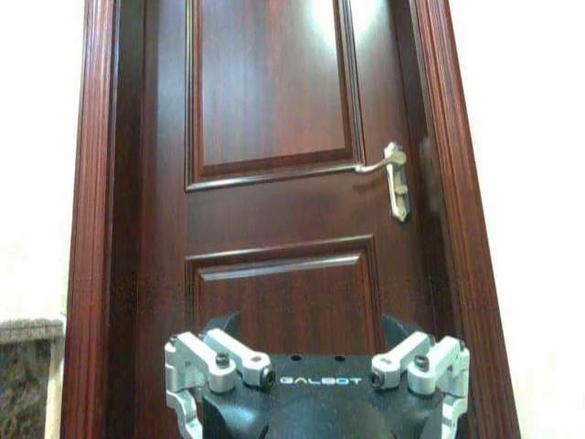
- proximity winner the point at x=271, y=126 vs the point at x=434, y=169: point at x=434, y=169
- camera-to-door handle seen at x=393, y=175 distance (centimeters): 71
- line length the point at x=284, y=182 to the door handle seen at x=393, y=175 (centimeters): 26
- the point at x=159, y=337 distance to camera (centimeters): 69
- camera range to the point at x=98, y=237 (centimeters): 62
